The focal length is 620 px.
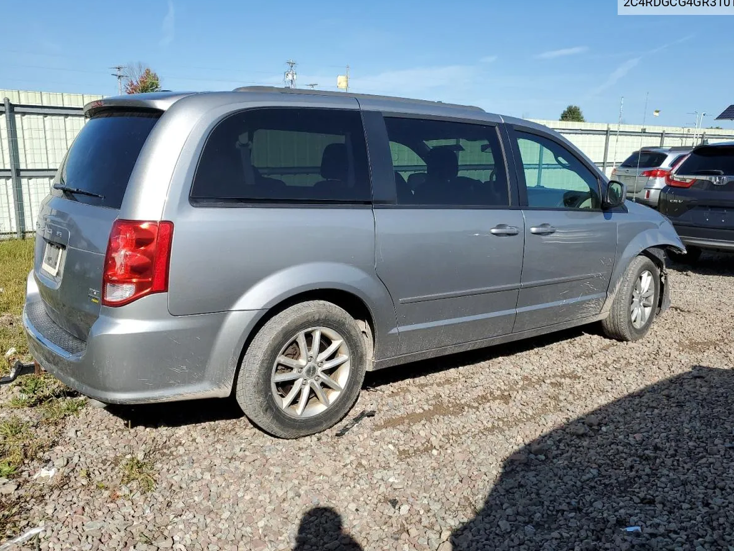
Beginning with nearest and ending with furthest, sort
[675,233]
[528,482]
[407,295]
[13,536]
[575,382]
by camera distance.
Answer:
1. [13,536]
2. [528,482]
3. [407,295]
4. [575,382]
5. [675,233]

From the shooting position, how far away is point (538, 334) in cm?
478

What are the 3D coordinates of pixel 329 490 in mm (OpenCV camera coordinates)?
(-189, 1077, 3076)

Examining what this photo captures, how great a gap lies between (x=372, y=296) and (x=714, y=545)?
2060 mm

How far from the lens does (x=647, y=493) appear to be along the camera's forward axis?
10.0ft

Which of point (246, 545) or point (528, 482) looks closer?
point (246, 545)

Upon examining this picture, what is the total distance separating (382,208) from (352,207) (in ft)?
0.70

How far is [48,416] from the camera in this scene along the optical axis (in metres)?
3.74

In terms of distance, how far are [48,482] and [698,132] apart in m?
23.2

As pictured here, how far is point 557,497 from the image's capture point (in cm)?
303

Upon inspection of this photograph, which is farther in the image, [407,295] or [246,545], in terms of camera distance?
[407,295]

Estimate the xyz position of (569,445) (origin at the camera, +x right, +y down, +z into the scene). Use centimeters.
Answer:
(118, 99, 358)

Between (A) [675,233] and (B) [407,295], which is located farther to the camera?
(A) [675,233]

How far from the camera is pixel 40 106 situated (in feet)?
34.5

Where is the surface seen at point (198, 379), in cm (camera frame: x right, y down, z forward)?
(-87, 54, 319)

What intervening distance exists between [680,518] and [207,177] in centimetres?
279

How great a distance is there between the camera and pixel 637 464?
11.0 ft

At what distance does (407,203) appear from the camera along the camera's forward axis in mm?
3826

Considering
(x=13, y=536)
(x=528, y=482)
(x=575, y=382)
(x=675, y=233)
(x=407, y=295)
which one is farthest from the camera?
(x=675, y=233)

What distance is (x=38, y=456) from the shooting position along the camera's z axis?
3.30 meters

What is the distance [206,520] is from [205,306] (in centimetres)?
101

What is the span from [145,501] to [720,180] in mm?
8296

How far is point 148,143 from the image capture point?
3.09 metres
